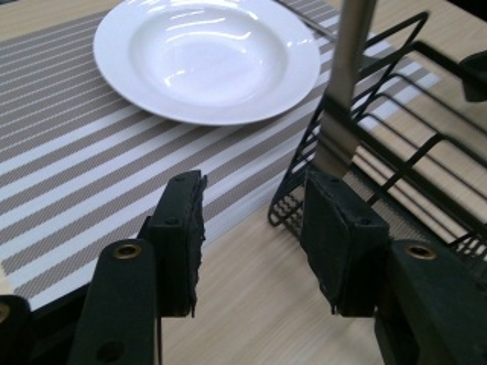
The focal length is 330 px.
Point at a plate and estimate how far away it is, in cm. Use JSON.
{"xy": [212, 61], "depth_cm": 33.7}
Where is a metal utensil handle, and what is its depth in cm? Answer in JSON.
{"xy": [337, 143], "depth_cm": 15.0}
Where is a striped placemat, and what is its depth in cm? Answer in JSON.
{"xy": [69, 157], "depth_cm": 26.7}
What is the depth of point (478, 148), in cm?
32.1
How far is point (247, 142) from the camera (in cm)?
29.5
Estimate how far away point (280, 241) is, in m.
0.247
